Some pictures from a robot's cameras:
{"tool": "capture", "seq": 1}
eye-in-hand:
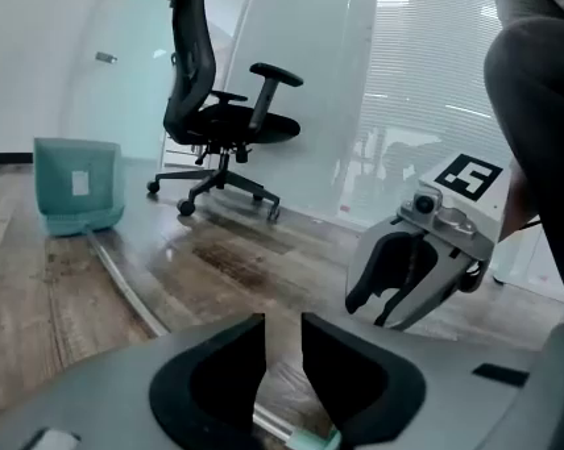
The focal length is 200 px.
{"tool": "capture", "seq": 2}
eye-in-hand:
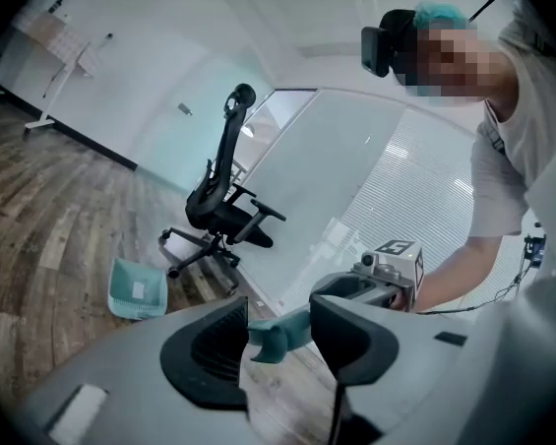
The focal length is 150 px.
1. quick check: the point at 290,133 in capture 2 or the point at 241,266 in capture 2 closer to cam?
The point at 241,266 in capture 2.
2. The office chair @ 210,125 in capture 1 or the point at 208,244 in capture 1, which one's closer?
The point at 208,244 in capture 1.
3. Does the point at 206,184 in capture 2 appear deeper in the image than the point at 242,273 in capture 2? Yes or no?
No.
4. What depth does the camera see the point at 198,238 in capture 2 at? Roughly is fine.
103 cm.
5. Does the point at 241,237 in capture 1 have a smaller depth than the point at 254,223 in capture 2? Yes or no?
Yes.
